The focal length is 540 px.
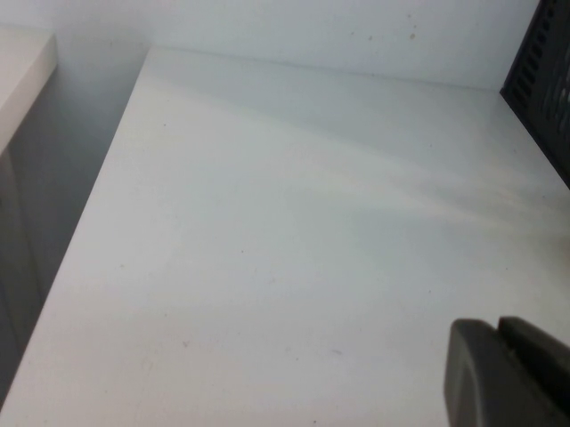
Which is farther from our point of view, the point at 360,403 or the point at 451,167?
the point at 451,167

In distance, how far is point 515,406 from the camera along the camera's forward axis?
0.250 ft

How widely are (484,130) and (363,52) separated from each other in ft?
0.48

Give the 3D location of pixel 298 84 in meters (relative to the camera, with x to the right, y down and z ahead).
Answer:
(0.017, -0.134, 0.532)

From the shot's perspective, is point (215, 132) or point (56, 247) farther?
point (56, 247)

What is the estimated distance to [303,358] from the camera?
281 millimetres

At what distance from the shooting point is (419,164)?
0.46m

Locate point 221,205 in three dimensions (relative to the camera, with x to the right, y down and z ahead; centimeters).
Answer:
(-4.1, -1.0, 36.6)

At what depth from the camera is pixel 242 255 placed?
332 mm

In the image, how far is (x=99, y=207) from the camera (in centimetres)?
34.3

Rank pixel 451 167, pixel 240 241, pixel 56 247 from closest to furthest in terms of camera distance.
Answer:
pixel 240 241
pixel 451 167
pixel 56 247

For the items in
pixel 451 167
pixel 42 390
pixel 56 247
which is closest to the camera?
pixel 42 390

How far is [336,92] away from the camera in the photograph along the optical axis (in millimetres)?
532

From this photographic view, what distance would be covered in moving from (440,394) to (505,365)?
20.7 centimetres

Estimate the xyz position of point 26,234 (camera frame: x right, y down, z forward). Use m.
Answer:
(-0.307, 0.017, 0.653)

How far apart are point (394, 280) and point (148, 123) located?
0.759 ft

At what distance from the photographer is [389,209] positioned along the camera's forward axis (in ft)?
1.30

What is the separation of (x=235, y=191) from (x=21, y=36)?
277mm

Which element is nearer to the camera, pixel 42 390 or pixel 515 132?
pixel 42 390

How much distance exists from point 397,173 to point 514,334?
34.5 centimetres

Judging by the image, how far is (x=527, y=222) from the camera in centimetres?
41.5

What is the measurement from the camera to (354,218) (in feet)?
1.25

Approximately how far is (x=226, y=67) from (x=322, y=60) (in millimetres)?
103
